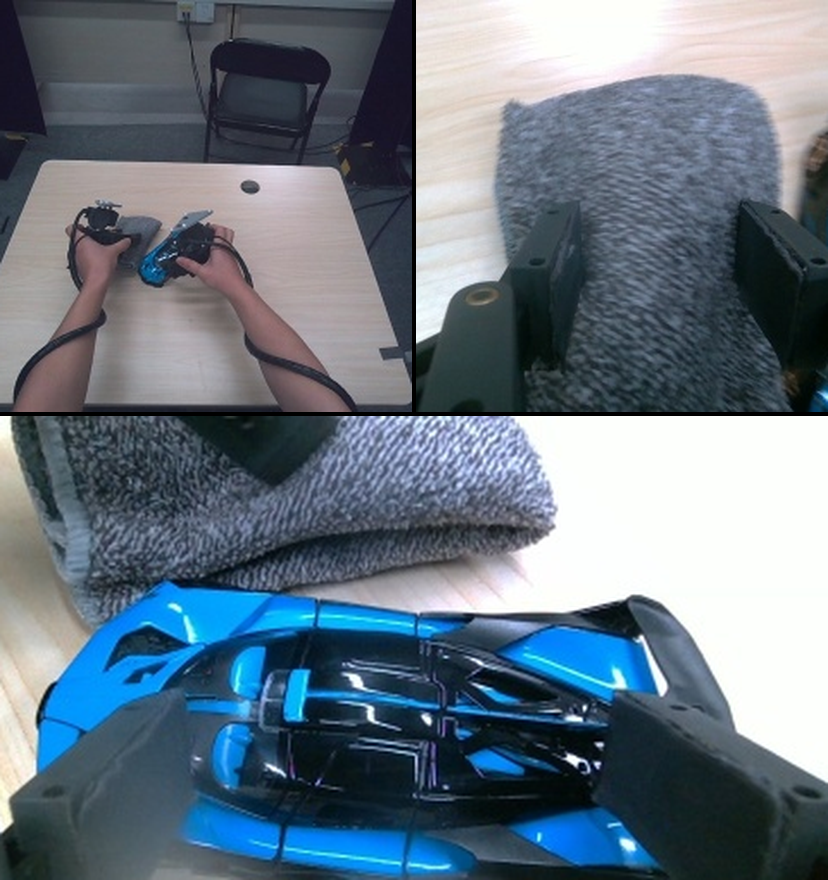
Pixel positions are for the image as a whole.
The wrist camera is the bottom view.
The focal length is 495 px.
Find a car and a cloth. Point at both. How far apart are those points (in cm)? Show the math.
Car: at (371, 734), depth ≈ 9.4 cm
Cloth: at (325, 493), depth ≈ 13.2 cm
Gap in the image plane ≈ 6.2 cm
Depth gap = 13.2 − 9.4 = 3.8 cm
Straight-line distance = √(gap in the image plane² + depth gap²) = √(6.2² + 3.8²) = 7.3 cm
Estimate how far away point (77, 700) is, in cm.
11.1
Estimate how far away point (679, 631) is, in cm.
10.7
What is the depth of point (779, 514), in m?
0.175
